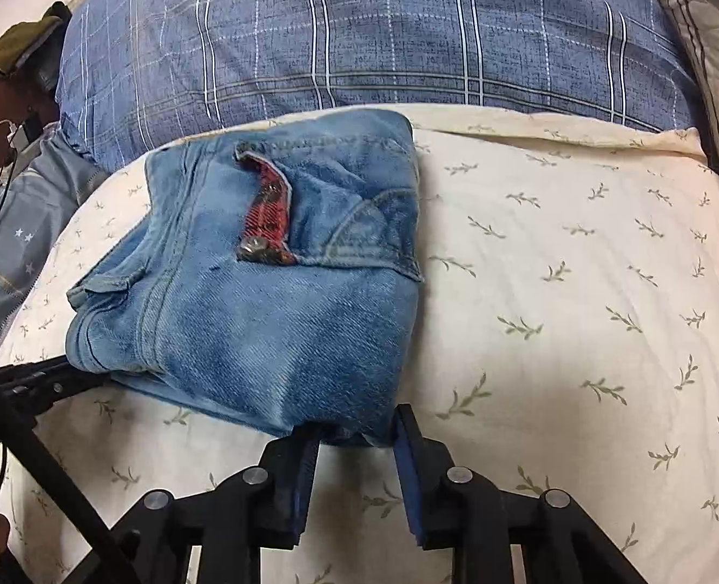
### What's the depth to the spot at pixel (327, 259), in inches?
4.8 inches

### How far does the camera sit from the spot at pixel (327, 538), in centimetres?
10.3 centimetres

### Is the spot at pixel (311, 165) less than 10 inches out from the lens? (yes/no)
Yes

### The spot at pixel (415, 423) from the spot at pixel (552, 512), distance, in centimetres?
5.3 centimetres

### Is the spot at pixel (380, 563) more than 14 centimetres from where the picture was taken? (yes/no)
No

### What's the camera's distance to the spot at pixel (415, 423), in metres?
0.101 metres

